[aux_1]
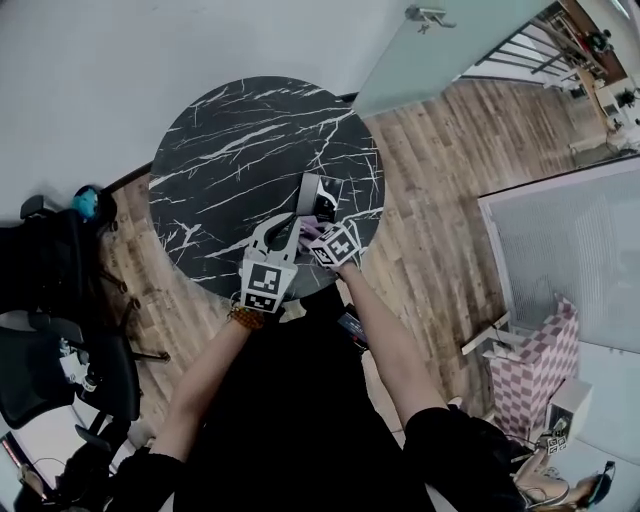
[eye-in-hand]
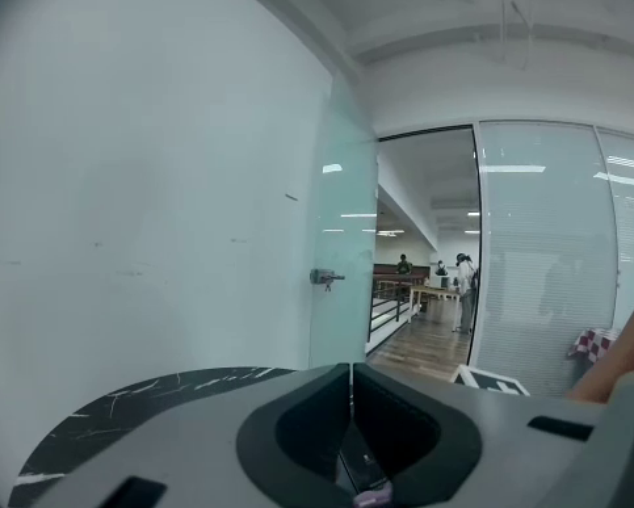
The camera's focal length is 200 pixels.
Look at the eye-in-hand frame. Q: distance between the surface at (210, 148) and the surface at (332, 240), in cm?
86.7
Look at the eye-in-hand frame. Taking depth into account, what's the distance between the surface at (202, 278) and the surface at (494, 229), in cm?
188.7
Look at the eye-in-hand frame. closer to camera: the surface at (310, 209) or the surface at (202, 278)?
surface at (202, 278)
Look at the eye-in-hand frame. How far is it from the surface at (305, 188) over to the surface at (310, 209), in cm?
12.4
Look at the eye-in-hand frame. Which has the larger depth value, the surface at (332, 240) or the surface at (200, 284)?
surface at (332, 240)
